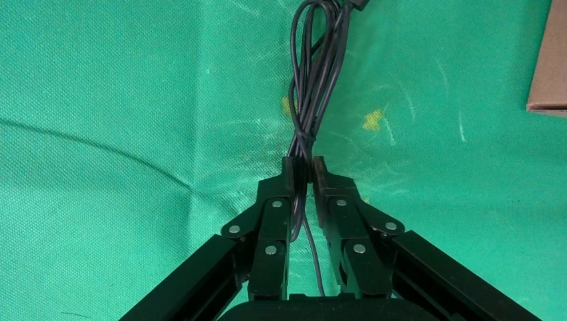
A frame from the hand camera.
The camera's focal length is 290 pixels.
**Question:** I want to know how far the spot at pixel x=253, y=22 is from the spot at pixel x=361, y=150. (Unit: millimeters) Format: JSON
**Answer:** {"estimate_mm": 103}

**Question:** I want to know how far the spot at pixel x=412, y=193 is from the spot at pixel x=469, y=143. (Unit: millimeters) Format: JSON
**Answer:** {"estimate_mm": 56}

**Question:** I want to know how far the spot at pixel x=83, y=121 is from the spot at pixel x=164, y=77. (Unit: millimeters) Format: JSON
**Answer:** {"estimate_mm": 49}

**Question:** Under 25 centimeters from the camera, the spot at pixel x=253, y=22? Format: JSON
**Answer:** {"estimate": true}

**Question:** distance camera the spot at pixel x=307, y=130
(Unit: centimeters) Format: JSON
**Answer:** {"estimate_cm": 15.0}

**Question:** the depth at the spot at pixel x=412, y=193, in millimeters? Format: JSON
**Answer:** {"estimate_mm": 209}

